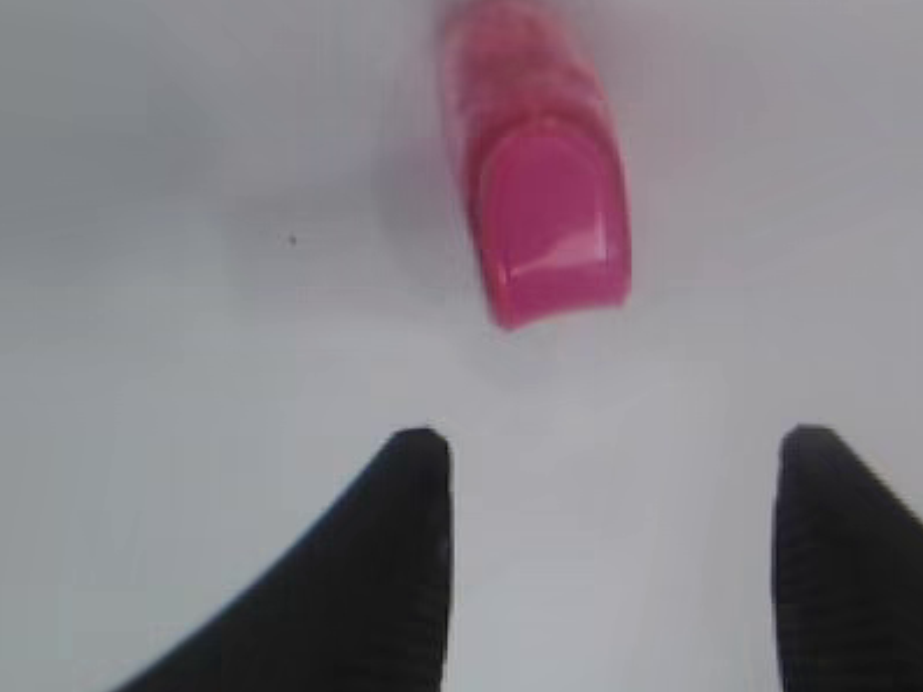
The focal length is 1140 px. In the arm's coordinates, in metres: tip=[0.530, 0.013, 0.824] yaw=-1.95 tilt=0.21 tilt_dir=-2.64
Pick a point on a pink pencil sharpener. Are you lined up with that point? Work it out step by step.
Pink pencil sharpener: at (537, 192)
Spot straight below the gripper: (548, 232)
Offset right in the image ≈ -0.006 m
Offset up in the image ≈ 0.026 m
Image right, in the arm's axes = (cos(yaw), sin(yaw)) = (cos(-1.95), sin(-1.95)) = (-0.370, -0.929)
Image up, in the arm's axes = (-sin(yaw), cos(yaw)) = (0.929, -0.370)
Move = offset right × image right + offset up × image up = -0.006 × (-0.370, -0.929) + 0.026 × (0.929, -0.370) = (0.026, -0.004) m
Goal = tip + move = (0.530, 0.013) + (0.026, -0.004) = (0.556, 0.009) m
Distance to move = √(0.026² + (-0.004)²) = 0.026 m
Lined up (within 0.02 m)? 0.026 ≥ 0.02, so no
